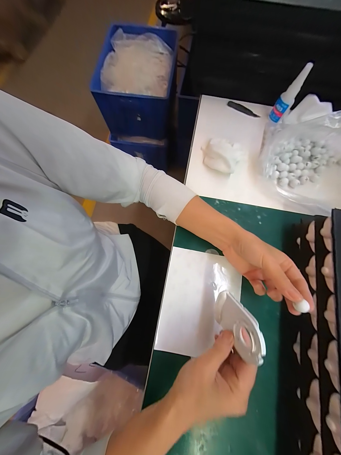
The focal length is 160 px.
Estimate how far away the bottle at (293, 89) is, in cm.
33.3
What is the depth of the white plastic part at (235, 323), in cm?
20.7
